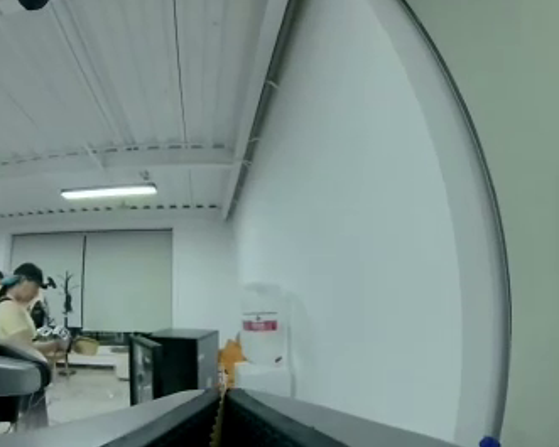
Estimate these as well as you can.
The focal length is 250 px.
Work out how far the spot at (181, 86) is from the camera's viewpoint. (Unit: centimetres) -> 184.6 centimetres
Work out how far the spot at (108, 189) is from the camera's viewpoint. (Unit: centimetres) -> 246.1 centimetres
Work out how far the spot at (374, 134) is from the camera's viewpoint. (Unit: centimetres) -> 77.8 centimetres
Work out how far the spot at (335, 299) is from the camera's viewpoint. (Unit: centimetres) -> 96.2 centimetres
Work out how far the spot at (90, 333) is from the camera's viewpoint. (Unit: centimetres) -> 304.1 centimetres
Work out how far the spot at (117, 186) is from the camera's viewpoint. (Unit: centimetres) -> 249.4 centimetres
